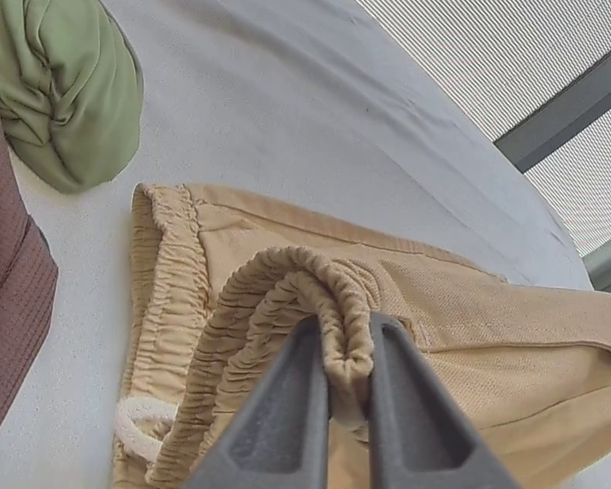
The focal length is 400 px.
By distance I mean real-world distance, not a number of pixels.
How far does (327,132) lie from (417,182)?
17.1cm

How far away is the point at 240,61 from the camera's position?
34.4 centimetres

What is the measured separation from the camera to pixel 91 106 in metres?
0.174

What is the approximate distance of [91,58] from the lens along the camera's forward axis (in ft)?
0.567

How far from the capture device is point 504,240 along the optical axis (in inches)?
26.53

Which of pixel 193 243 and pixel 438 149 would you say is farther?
pixel 438 149

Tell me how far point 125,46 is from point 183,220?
0.375 ft

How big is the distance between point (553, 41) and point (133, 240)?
1.402 m

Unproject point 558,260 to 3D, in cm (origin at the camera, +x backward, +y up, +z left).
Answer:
(-96.9, -7.8, -66.3)

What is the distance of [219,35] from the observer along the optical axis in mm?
336

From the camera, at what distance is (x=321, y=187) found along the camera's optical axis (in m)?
0.346

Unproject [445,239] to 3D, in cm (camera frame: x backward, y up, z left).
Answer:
(-47.7, 0.2, -16.9)

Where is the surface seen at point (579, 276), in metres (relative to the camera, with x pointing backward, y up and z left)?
(-1.067, -0.143, -0.799)

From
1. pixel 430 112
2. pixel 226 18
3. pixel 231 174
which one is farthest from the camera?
pixel 430 112

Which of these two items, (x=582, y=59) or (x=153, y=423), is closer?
(x=153, y=423)

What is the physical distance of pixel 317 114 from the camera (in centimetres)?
40.2

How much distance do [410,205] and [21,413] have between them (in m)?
0.405

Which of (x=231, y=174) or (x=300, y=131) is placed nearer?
(x=231, y=174)

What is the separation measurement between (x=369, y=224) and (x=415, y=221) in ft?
0.317

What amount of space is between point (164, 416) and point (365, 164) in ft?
1.079

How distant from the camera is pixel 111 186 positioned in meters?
0.207

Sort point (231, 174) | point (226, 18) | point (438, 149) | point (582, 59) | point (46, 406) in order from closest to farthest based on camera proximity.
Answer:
point (46, 406) → point (231, 174) → point (226, 18) → point (438, 149) → point (582, 59)

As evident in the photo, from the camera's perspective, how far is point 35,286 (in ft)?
0.503
